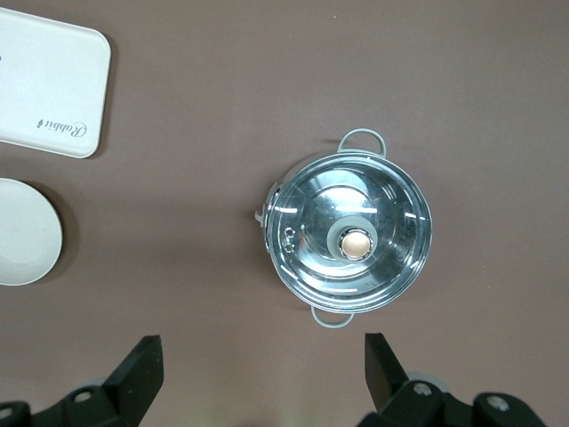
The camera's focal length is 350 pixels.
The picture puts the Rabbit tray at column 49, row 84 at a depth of 59.0cm.
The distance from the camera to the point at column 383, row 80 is 58.9cm.
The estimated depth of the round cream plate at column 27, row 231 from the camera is 63.4cm.
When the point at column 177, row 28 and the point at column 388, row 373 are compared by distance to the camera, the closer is the point at column 388, row 373.
